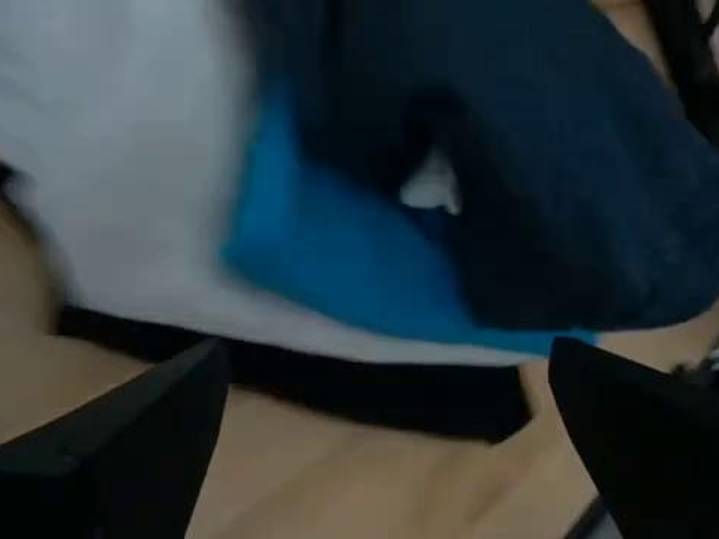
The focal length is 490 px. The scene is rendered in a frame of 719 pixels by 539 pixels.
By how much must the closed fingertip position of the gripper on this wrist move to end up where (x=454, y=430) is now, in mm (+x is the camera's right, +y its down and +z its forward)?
(48, 77, 181)

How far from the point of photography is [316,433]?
245 mm

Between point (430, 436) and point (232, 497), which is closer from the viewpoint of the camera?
point (232, 497)

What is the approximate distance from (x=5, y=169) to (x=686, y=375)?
539 mm

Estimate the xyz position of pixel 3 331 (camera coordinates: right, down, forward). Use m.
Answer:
(-0.136, 0.024, 0.182)

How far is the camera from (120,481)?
64mm

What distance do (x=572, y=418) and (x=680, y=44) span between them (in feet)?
1.844

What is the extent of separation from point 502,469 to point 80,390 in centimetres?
25.0

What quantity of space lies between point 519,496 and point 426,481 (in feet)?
0.269

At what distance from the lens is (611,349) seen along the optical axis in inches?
15.61

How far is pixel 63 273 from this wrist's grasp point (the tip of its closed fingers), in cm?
15.3

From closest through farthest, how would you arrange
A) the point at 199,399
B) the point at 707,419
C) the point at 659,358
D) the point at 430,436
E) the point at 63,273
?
the point at 707,419, the point at 199,399, the point at 63,273, the point at 430,436, the point at 659,358

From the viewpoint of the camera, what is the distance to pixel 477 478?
29.9cm

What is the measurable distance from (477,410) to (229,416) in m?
0.156

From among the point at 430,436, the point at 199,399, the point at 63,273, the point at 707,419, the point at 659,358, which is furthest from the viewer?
the point at 659,358

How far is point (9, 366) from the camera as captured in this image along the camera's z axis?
18.1 cm

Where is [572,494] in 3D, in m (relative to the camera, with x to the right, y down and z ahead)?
(0.154, 0.162, 0.346)

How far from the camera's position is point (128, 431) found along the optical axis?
0.065m

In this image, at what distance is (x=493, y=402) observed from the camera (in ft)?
1.018

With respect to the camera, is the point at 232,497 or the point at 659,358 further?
the point at 659,358

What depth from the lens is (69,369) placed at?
192mm

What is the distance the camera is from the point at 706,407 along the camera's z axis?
71 millimetres

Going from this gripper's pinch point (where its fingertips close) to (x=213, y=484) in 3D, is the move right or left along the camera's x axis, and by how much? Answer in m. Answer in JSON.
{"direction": "left", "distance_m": 0.075}

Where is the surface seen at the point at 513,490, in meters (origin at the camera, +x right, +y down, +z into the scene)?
(0.100, 0.144, 0.314)

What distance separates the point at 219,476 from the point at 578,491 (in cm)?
26.9

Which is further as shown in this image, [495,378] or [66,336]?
[495,378]

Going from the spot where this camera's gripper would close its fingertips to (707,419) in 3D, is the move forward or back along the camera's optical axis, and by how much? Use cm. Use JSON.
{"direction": "back", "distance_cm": 4.2}
